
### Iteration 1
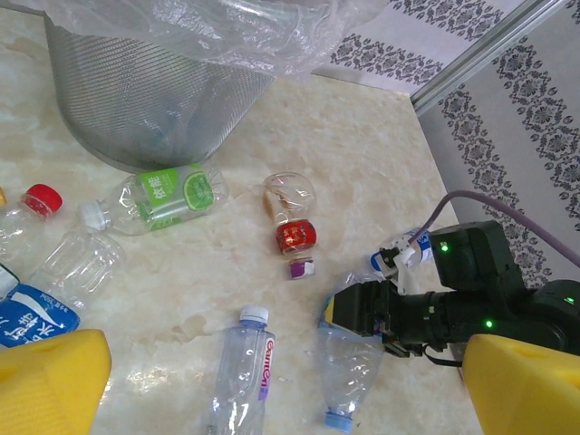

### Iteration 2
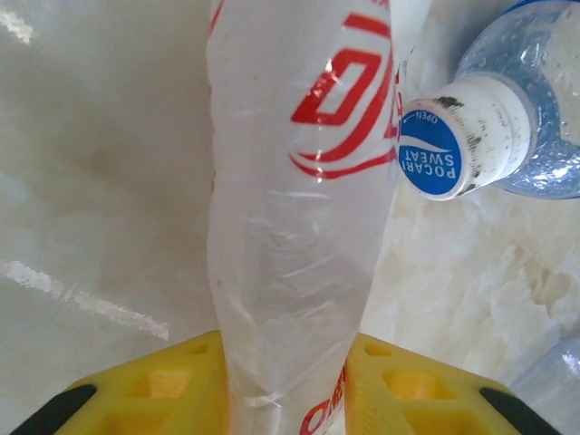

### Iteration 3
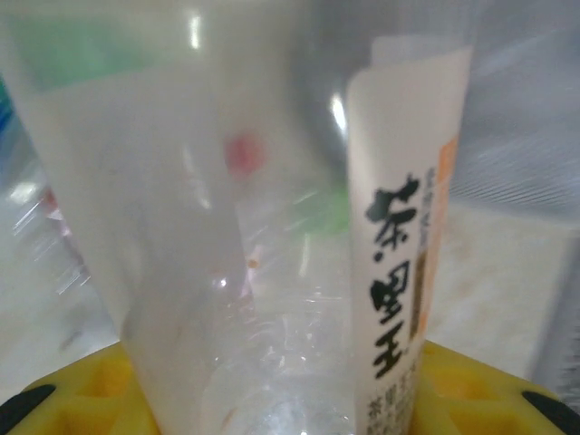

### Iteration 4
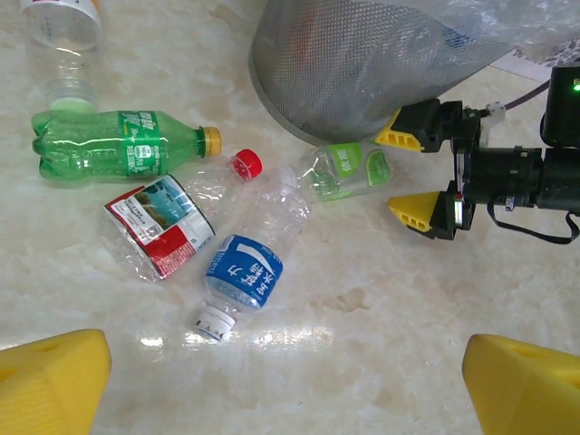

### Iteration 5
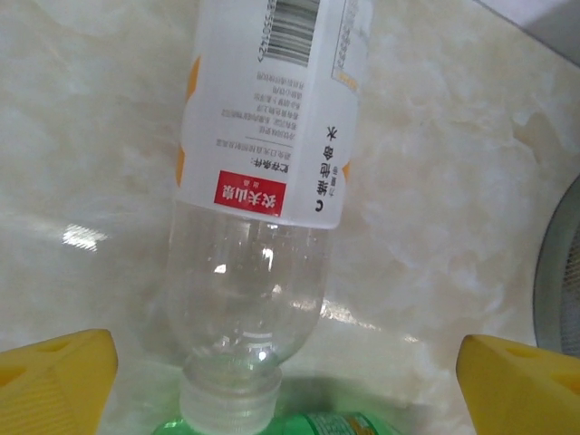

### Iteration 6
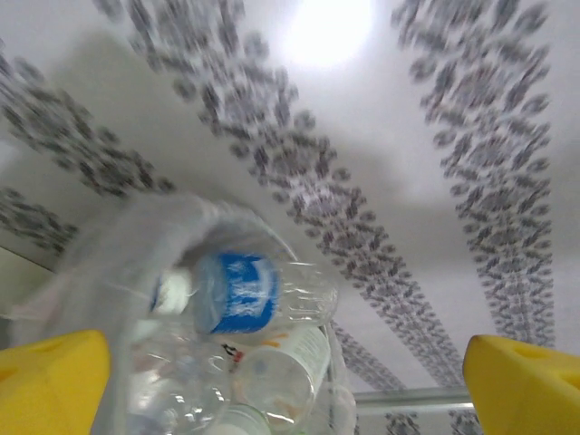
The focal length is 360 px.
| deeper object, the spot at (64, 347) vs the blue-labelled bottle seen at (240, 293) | the blue-labelled bottle seen at (240, 293) |
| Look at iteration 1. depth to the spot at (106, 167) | 42.7 centimetres |
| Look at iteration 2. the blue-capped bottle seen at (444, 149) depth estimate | 9.1 centimetres |
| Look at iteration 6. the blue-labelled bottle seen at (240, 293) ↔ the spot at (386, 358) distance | 46.3 centimetres |
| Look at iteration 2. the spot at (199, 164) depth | 10.8 centimetres |
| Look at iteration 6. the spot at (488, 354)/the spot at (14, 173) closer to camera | the spot at (488, 354) |
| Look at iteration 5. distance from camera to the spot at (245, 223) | 11.8 centimetres |
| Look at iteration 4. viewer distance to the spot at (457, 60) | 30.4 centimetres |
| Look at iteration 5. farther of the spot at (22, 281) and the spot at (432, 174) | the spot at (432, 174) |
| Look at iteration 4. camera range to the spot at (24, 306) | 29.6 centimetres |
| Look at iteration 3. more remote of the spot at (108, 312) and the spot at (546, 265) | the spot at (546, 265) |
